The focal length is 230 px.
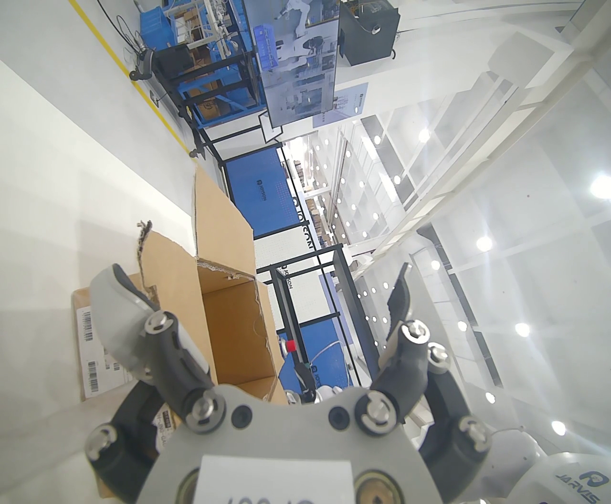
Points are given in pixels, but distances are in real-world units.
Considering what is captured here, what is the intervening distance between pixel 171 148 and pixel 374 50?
2841mm

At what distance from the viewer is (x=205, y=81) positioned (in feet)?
7.722

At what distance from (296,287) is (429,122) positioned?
12.914 feet

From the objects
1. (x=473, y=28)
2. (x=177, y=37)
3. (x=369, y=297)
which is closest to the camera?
(x=177, y=37)

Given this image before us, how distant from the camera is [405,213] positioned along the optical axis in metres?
4.975

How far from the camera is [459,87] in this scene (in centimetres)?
348.5

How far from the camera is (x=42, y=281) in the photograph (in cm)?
22.7

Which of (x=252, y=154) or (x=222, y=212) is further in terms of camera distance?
(x=252, y=154)

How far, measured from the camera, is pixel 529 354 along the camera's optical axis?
355.7cm

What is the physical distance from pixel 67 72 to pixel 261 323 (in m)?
1.692

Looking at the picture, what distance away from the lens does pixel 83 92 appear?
1175 mm

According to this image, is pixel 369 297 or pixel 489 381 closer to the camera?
pixel 489 381

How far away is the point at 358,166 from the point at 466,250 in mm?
2821

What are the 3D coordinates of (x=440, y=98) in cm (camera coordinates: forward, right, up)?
(383.7, 262.7, 278.8)

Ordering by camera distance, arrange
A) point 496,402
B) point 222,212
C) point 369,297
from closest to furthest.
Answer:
point 222,212 < point 496,402 < point 369,297

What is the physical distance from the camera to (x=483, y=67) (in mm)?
3198

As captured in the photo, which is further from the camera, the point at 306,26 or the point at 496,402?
the point at 496,402

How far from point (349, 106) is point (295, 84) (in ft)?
4.666

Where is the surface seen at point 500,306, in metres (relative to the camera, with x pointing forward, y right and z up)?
(3.971, 3.802, -0.912)

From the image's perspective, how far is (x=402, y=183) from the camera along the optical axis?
484.5 cm

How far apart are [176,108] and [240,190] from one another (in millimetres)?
1364

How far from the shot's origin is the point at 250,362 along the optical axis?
18.37 inches

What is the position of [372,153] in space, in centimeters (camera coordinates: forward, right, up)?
(470.7, 167.0, 213.9)
